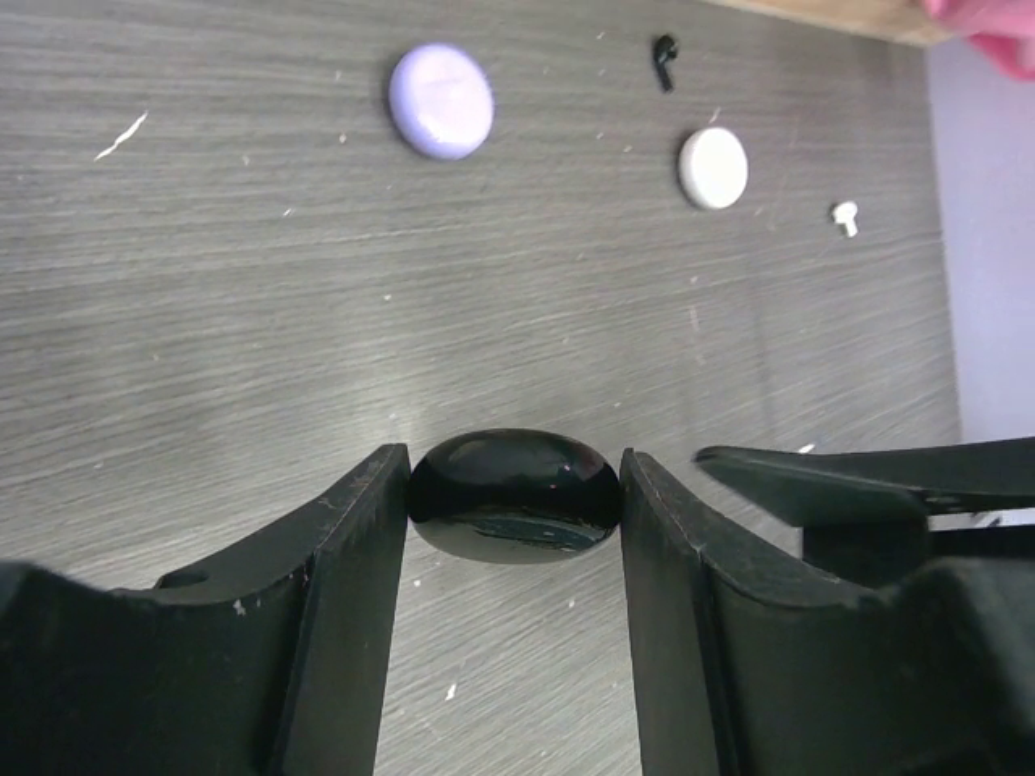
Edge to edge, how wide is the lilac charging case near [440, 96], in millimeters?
About 47 millimeters, judging by the image.
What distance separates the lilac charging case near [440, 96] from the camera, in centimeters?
Roughly 27.5 centimeters.
